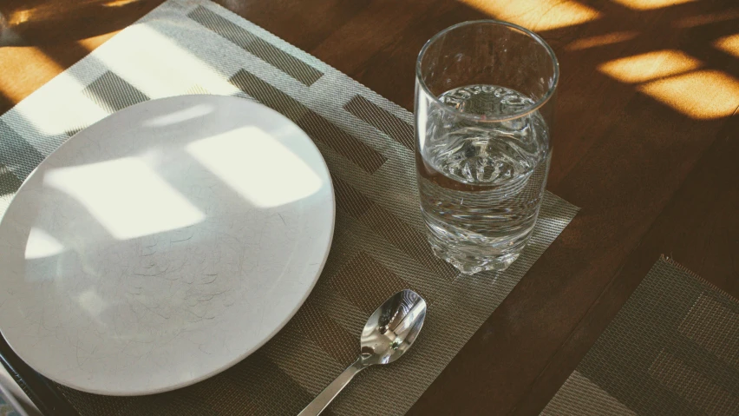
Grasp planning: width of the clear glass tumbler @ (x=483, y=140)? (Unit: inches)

2.9

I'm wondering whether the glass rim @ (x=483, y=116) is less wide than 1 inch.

no

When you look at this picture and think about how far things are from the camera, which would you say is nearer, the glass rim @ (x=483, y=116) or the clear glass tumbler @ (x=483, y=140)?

glass rim

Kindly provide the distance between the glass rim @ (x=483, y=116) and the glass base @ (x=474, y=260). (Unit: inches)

4.7

